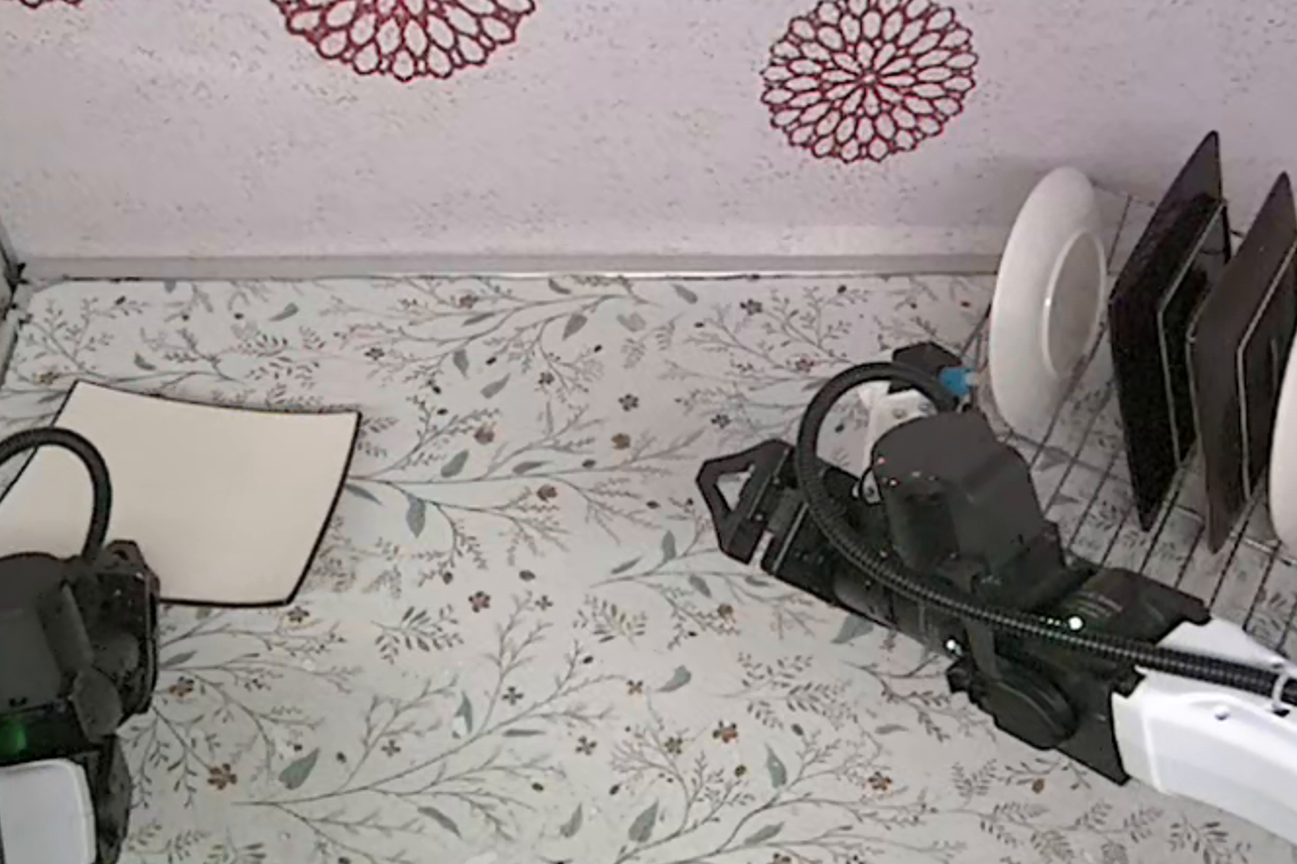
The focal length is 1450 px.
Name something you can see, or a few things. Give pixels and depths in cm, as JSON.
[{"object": "large black square plate", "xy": [1177, 252], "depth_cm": 98.0}, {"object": "black plate with gold rim", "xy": [1237, 338], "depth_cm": 93.2}]
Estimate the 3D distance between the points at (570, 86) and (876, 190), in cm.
28.3
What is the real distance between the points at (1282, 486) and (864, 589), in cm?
40.1
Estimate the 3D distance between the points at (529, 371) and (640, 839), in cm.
39.9
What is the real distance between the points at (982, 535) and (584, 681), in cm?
43.1
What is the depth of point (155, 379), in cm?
116.1
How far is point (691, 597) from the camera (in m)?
1.036
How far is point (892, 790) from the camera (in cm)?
94.5
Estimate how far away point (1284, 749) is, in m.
0.538
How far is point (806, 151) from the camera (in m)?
1.208
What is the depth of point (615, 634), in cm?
101.7
